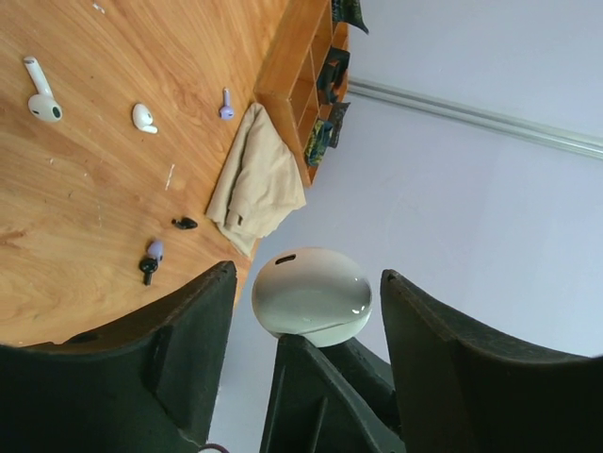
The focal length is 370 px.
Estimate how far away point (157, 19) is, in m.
0.274
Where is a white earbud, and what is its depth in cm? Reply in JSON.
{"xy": [141, 115], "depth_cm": 27.9}
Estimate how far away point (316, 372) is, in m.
0.151
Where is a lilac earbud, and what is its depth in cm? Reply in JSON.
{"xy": [227, 112], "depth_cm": 41.1}
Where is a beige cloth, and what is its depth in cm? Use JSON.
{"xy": [258, 189], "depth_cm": 53.4}
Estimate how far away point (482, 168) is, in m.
0.804
